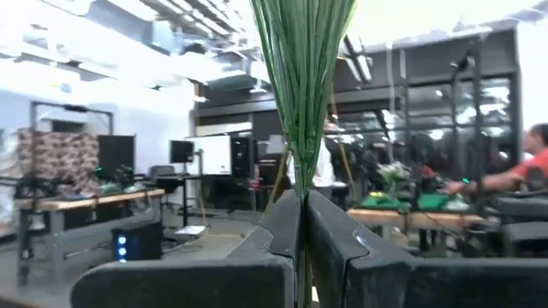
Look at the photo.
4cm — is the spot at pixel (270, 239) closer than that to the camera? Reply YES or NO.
NO.
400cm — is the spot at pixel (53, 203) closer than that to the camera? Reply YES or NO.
YES.
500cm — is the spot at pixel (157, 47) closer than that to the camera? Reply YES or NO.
YES.
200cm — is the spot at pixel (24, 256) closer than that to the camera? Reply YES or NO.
NO.
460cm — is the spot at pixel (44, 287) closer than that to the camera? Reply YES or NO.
YES.
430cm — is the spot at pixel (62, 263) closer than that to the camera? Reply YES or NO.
YES.
